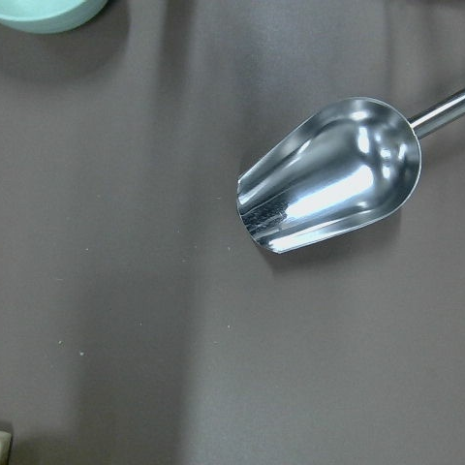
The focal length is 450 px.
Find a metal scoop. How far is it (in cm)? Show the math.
Pixel: (345, 170)
Endpoints: (364, 98), (402, 204)
Span in pixels = √((402 - 364)² + (204 - 98)²) = 113 px
Physical span ≈ 8.6 cm
Distance from the camera = focal length × physical span / span in pixels = 450 × 8.6 / 113 = 34.2 cm
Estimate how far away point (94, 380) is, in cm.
35.3
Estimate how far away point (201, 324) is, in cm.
36.1
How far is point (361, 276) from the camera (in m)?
0.370
